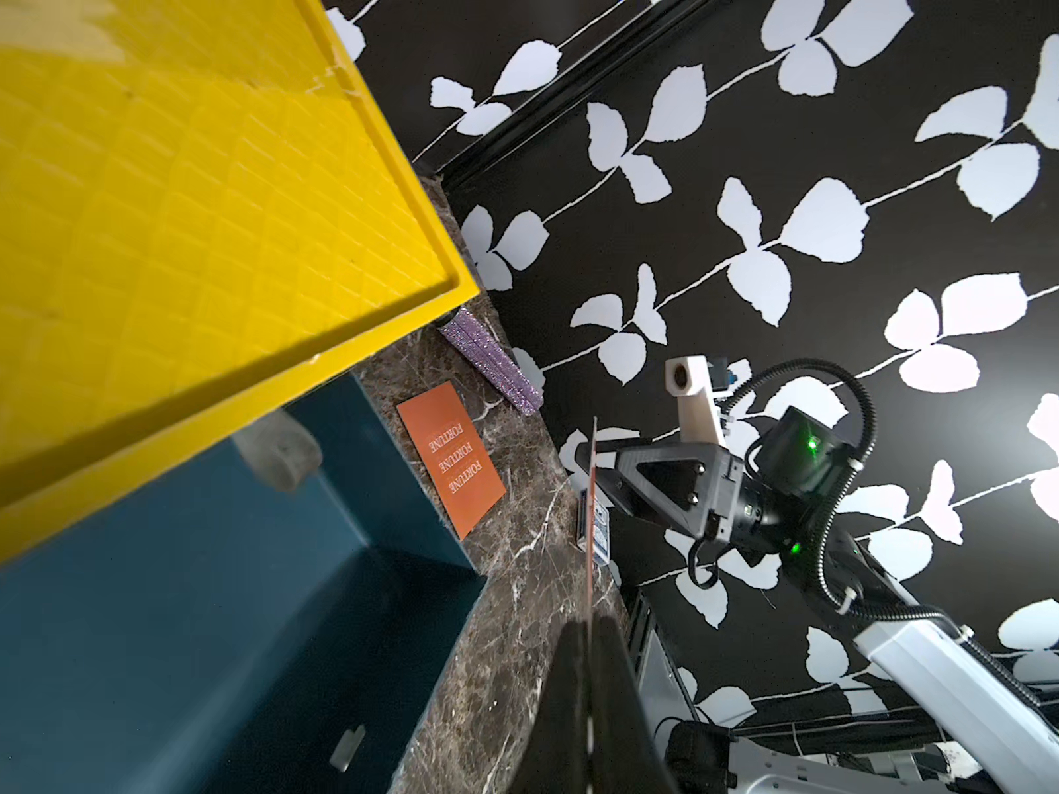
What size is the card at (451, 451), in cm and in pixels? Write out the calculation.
Physical size ≈ 14.0 cm
Opposite edges: (423, 394), (483, 514)
Size in the image = √((483 − 423)² + (514 − 394)²) = 134 px
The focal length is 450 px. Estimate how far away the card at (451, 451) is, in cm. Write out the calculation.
Depth = focal length × physical size ÷ size in the image = 450 × 14.0 ÷ 134 = 47.0 cm
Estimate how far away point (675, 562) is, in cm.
76.1
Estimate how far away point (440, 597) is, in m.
0.270
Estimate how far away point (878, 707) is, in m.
0.701
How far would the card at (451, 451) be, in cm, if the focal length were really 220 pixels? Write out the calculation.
Depth = focal length × physical size ÷ size in the image = 220 × 14.0 ÷ 134 = 23.0 cm
